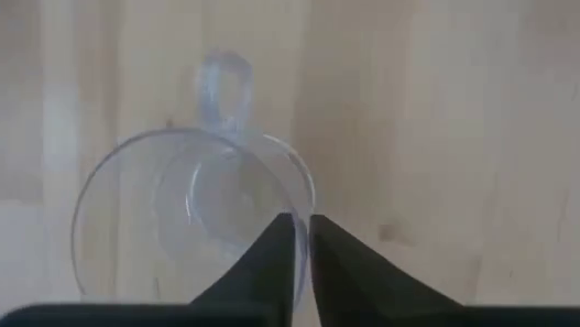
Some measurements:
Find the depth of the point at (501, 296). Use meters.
The camera is 0.172 m from the point at (501, 296).
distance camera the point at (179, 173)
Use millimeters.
Its depth is about 182 mm.
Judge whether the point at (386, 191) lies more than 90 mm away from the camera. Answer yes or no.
yes
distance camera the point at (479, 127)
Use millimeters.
Maybe 164 mm.
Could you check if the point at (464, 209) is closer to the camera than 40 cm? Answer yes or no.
yes
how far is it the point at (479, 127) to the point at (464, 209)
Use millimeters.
The distance is about 38 mm.
